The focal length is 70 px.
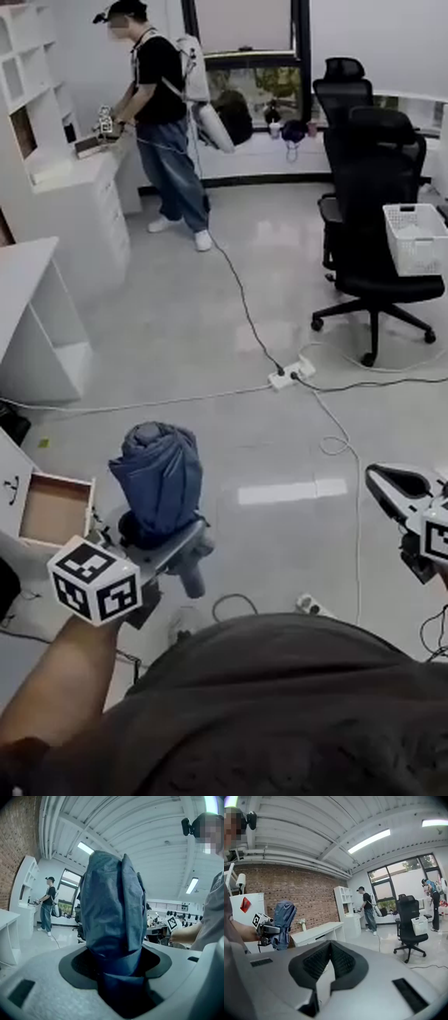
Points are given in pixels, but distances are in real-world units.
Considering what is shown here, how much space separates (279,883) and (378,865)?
388.6 cm

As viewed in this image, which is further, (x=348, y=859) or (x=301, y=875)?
(x=348, y=859)

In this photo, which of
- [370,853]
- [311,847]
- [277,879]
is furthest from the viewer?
[370,853]

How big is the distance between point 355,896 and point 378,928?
185.4 cm

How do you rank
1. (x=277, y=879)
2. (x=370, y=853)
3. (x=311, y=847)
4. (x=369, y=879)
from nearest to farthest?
(x=277, y=879)
(x=311, y=847)
(x=370, y=853)
(x=369, y=879)

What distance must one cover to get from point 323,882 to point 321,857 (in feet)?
2.813

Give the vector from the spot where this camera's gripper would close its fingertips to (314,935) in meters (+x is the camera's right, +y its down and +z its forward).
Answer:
(-0.378, 0.454, 0.996)

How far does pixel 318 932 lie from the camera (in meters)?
1.255

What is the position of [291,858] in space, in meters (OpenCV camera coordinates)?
(-1.102, -1.264, 1.205)

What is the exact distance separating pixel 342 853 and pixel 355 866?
4.149ft

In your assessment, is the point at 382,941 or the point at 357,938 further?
the point at 357,938

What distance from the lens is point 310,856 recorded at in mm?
1708

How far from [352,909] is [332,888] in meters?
1.206

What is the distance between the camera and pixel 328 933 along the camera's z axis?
1659 mm

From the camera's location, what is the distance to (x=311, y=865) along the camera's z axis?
1726 millimetres

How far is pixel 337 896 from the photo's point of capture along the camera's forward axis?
7.977ft

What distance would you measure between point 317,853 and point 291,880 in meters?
1.221

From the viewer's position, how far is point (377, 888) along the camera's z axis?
2867 mm

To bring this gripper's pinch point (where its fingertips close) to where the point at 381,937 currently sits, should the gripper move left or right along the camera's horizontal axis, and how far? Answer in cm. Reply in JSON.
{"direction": "right", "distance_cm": 142.1}

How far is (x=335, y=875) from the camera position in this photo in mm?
2656

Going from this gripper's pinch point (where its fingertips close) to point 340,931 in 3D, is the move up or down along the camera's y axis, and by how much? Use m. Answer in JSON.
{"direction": "down", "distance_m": 0.584}

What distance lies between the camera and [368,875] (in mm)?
2845

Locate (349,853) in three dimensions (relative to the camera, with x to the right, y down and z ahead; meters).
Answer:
(0.522, -1.919, 1.936)

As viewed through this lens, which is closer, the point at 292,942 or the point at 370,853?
the point at 292,942

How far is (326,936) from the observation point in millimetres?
1764

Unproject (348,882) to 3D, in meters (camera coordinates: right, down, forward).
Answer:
(0.716, -1.392, 3.454)

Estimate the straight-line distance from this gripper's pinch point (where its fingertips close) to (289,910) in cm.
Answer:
23.4
